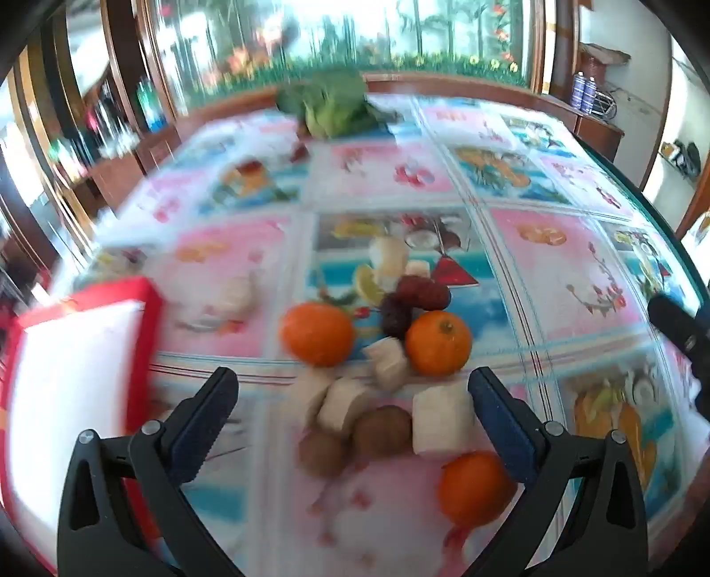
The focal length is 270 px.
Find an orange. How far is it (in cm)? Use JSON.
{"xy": [316, 333], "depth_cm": 11.9}
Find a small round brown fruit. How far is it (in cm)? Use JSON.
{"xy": [324, 453], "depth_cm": 9.4}
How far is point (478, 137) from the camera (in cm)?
31.4
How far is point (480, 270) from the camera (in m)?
0.167
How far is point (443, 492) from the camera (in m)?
0.084
